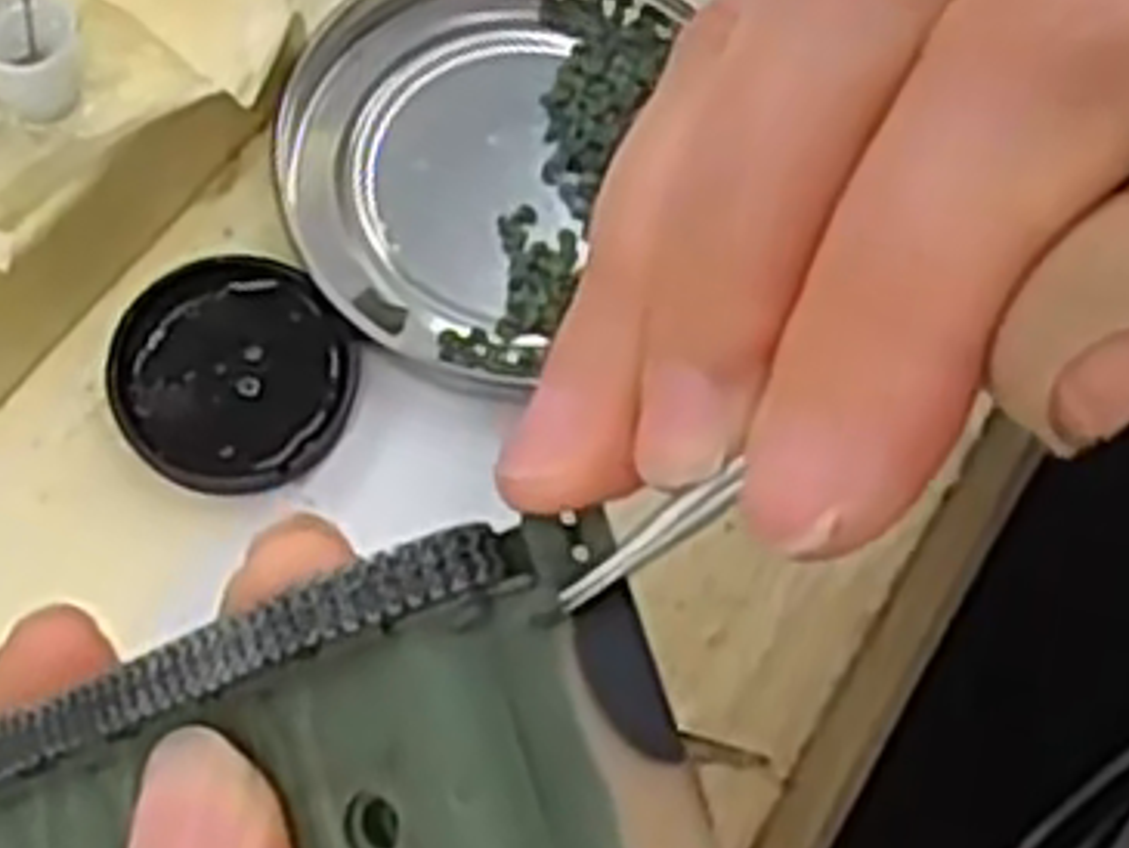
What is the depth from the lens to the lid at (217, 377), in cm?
26.8
